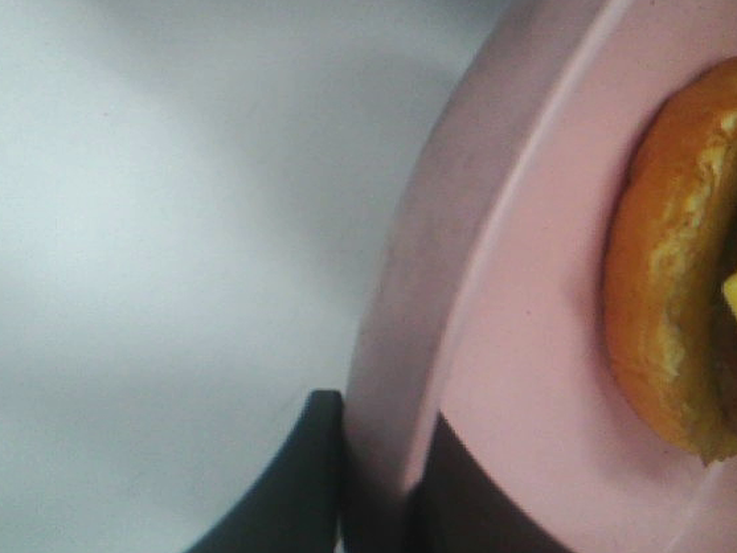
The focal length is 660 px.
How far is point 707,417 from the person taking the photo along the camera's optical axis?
6.46 inches

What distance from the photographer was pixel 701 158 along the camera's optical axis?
0.496 feet

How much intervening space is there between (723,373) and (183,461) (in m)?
0.192

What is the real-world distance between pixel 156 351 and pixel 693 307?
17.6 cm

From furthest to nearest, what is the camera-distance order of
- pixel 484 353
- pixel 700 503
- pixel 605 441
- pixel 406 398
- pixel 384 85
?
pixel 384 85
pixel 700 503
pixel 605 441
pixel 484 353
pixel 406 398

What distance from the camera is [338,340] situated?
0.933 feet

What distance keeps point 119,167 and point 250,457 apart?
13.0cm

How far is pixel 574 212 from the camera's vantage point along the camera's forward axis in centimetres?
15.5

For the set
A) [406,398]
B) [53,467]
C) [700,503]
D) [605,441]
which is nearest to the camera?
[406,398]

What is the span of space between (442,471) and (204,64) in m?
0.179

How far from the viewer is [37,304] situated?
215 millimetres

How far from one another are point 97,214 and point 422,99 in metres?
0.136

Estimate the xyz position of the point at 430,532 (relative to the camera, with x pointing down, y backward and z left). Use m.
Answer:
(0.029, -0.076, -0.007)

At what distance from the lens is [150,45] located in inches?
8.37

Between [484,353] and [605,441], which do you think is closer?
[484,353]

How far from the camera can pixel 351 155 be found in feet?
0.864

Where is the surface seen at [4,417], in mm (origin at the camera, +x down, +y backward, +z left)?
(46, -219, 120)

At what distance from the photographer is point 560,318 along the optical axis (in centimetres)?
16.1

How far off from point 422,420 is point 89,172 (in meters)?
0.168

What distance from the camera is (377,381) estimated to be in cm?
9.6

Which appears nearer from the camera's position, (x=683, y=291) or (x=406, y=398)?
(x=406, y=398)

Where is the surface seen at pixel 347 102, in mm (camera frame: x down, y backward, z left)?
(-68, -256, 8)

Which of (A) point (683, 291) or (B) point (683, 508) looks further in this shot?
(B) point (683, 508)
